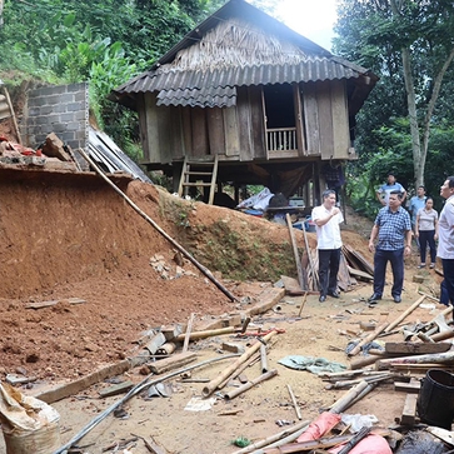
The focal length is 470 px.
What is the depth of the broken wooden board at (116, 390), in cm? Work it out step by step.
Edges: (98, 393), (134, 384)
Actual size ≈ 33.0 cm
Size in the image = √((134 − 98)² + (393 − 384)²) = 37 px
Depth = focal length × actual size / size in the image = 470 × 33.0 / 37 = 419.2 cm
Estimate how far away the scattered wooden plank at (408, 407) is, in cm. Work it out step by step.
Edges: (413, 393), (406, 425)
Actual size ≈ 23.0 cm
Size in the image = √((413 − 406)² + (425 − 393)²) = 33 px
Depth = focal length × actual size / size in the image = 470 × 23.0 / 33 = 327.6 cm
